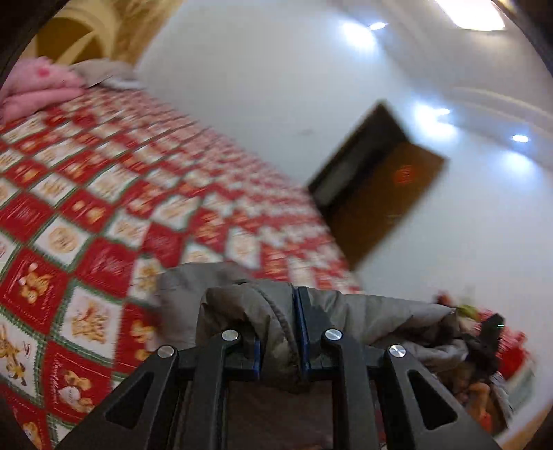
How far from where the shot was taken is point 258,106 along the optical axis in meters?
1.888

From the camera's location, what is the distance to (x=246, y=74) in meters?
1.656

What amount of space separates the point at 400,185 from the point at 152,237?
8.704 feet

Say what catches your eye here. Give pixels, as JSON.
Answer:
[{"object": "padded grey fabric garment", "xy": [332, 312]}]

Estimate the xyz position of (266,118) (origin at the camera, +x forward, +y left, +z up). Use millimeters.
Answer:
(1981, 116, 1256)

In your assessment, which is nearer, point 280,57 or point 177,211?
point 177,211

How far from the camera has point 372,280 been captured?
220.3cm

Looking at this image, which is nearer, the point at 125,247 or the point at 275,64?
the point at 125,247

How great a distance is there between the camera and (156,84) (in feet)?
4.836

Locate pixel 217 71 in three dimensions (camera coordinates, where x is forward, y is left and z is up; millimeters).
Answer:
(1572, 597, 1644)

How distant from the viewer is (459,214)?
1.494 m

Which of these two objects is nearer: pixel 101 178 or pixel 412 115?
pixel 101 178

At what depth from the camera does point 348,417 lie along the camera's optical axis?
0.039 metres

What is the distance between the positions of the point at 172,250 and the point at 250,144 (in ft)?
6.671

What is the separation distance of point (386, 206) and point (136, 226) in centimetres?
257.9

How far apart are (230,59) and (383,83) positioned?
5.883ft

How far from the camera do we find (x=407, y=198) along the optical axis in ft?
6.946

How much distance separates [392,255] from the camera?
82.93 inches
